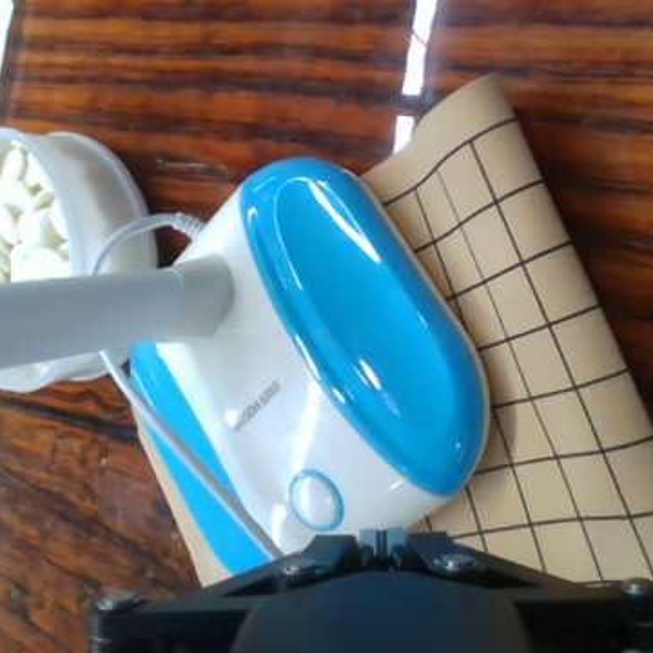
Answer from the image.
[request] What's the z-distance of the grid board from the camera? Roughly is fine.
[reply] ~292 mm
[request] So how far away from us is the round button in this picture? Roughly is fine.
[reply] ~329 mm
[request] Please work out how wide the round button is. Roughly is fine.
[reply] ~26 mm
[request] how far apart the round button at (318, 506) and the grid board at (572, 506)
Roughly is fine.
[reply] ~101 mm
